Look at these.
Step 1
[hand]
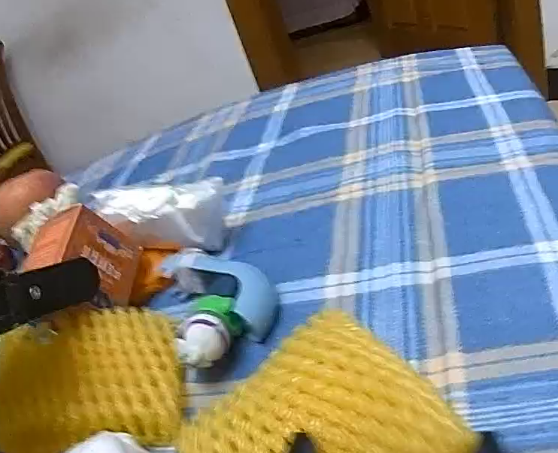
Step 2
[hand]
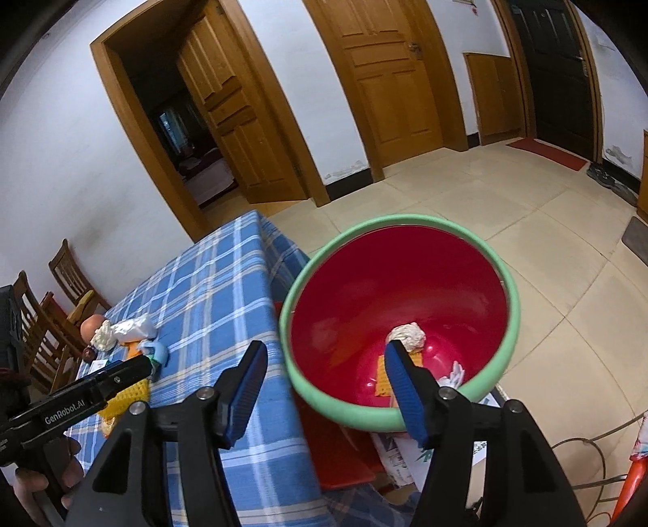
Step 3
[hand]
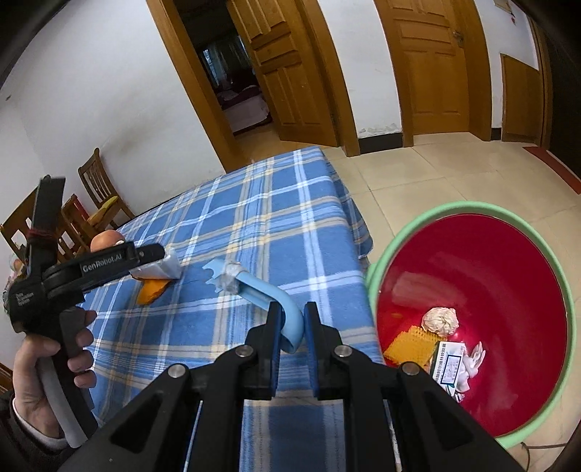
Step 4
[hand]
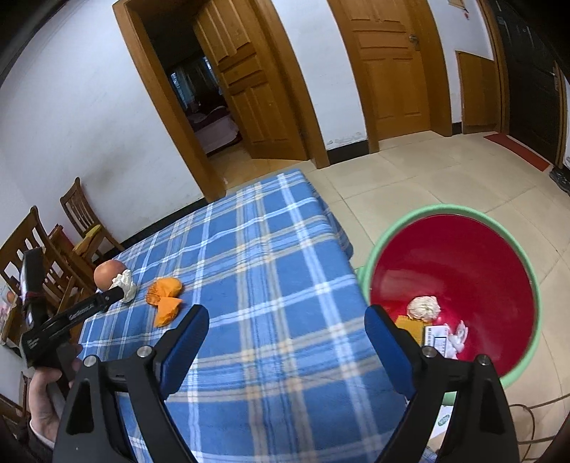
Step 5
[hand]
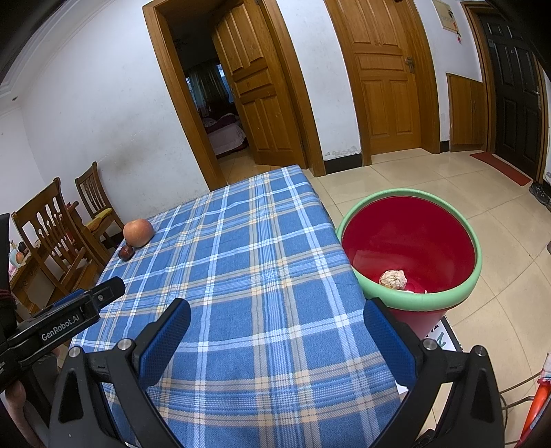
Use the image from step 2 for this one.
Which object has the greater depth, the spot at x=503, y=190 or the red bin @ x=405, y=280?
The spot at x=503, y=190.
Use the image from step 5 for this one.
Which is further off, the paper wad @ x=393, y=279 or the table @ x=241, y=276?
The paper wad.
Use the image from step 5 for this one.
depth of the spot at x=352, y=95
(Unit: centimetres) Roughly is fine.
130 centimetres.
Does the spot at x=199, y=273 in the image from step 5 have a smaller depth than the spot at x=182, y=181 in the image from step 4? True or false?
True.
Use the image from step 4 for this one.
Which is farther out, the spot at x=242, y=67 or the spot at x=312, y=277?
The spot at x=242, y=67.
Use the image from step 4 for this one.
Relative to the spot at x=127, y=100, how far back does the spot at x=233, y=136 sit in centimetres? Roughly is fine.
200 centimetres.
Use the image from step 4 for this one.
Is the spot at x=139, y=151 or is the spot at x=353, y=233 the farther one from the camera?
The spot at x=139, y=151.
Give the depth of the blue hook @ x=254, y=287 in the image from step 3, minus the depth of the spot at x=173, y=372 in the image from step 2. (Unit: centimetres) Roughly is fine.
-10 centimetres.
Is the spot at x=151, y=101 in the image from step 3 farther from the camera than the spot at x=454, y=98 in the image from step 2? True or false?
False.
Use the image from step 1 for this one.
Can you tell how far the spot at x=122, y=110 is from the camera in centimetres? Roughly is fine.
176 centimetres.
